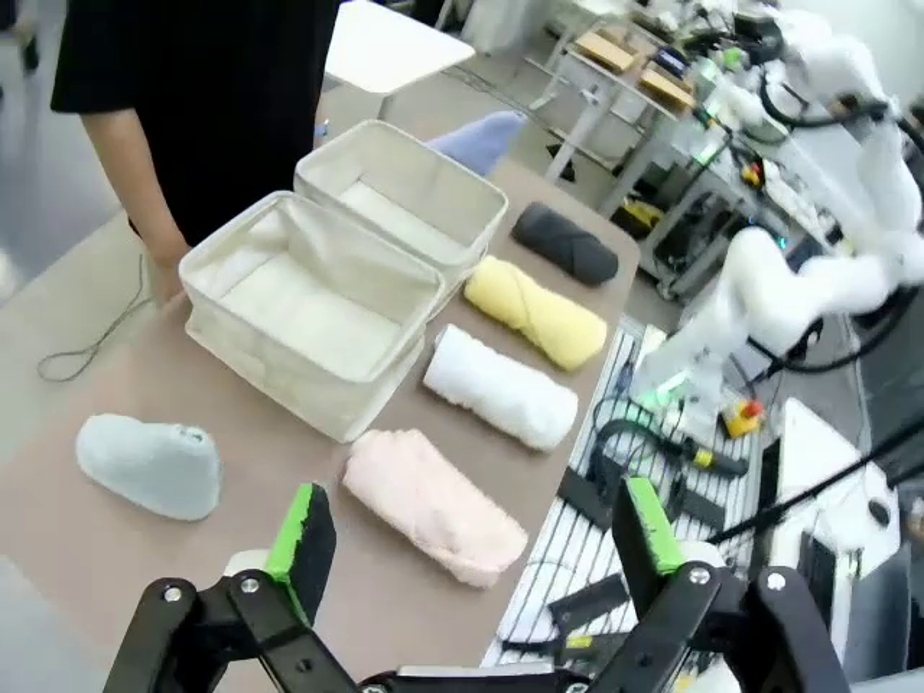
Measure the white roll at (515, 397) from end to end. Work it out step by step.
True size ≈ 20.3 cm
Endpoints: (435, 353), (569, 428)
Size in pixels = √((569 - 435)² + (428 - 353)²) = 154 px
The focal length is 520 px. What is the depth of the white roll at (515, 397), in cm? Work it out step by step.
Distance = focal length × true size / size in pixels = 520 × 20.3 / 154 = 68.5 cm
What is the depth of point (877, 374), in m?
2.719
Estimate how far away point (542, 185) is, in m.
1.118
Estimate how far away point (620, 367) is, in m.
1.079
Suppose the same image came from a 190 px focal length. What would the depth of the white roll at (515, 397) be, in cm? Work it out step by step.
Distance = focal length × true size / size in pixels = 190 × 20.3 / 154 = 25.0 cm
